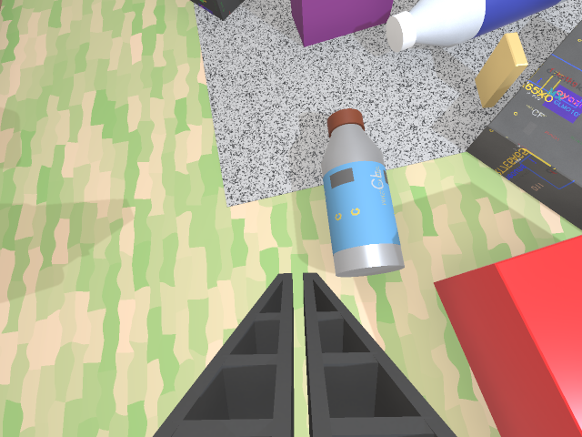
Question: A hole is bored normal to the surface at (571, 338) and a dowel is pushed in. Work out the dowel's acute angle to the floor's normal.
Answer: About 0°

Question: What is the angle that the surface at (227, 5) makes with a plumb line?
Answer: About 0°

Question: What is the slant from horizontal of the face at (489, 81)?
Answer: About 90°

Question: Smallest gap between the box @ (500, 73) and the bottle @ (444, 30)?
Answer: About 1.1 inches

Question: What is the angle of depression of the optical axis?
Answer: About 72°

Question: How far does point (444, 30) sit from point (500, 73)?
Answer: About 2.4 inches

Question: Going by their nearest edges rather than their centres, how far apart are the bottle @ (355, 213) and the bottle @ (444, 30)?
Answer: About 3.1 inches

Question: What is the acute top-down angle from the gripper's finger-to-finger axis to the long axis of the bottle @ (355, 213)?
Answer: About 86°

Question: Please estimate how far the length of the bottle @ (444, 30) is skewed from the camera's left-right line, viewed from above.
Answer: About 22°

